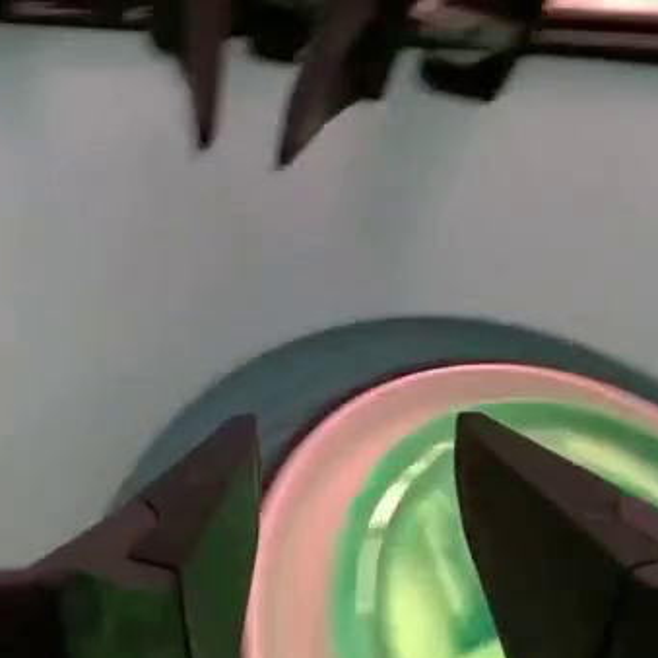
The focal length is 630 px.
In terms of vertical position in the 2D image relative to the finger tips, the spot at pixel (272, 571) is further down.
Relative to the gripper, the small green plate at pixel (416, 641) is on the right.
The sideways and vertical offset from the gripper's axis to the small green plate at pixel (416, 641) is 2.6cm right and 8.9cm down.
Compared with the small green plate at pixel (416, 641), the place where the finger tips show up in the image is higher.
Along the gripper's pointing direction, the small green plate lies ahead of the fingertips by 4.7cm.
